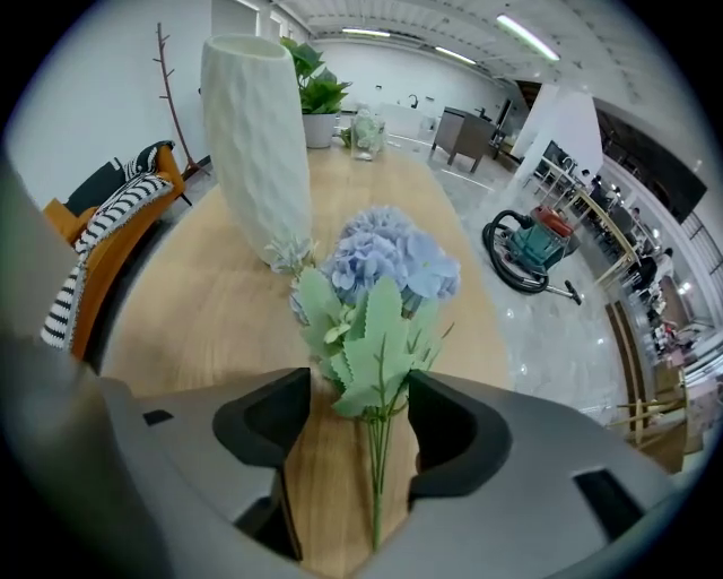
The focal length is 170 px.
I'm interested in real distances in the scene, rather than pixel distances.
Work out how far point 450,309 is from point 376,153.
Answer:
Approx. 47.2 cm.
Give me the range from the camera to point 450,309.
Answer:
Approx. 17.5 cm.
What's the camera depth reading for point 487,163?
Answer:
Approx. 268.0 cm.
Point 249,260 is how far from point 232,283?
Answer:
Approx. 3.4 cm.
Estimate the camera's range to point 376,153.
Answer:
Approx. 41.0 cm.
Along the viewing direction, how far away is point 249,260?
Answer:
Approx. 18.2 cm.
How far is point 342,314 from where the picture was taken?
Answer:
Approx. 7.9 cm.
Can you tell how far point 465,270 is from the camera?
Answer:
Approx. 20.8 cm.
